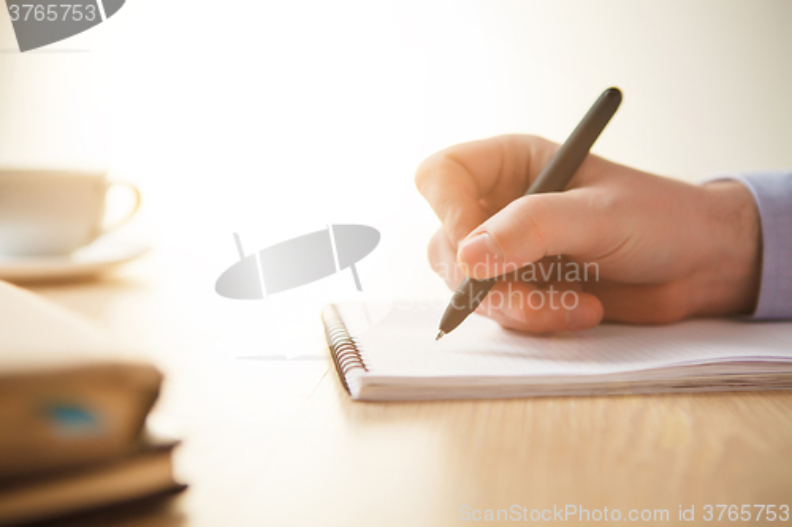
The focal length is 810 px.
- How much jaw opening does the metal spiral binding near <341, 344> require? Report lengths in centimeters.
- 1.0 centimetres
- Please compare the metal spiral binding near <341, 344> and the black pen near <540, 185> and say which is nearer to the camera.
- the metal spiral binding
